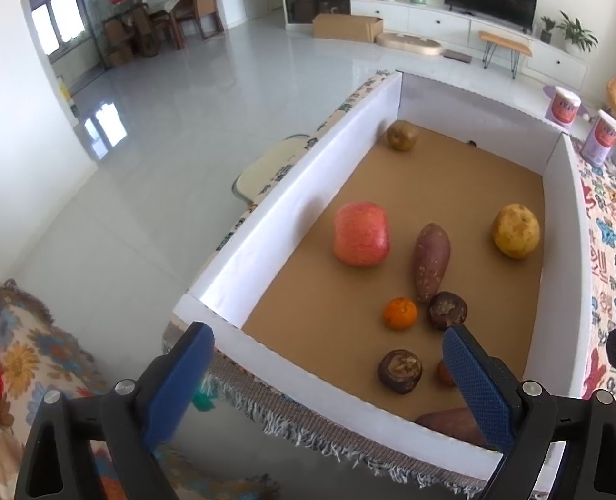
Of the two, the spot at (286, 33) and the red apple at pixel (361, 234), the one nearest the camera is the red apple at pixel (361, 234).
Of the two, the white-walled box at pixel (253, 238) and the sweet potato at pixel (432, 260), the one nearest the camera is the white-walled box.
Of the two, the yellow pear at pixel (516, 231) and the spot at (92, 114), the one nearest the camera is the yellow pear at pixel (516, 231).
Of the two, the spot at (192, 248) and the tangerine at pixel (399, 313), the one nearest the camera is the tangerine at pixel (399, 313).
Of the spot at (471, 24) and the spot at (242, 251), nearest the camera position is the spot at (242, 251).
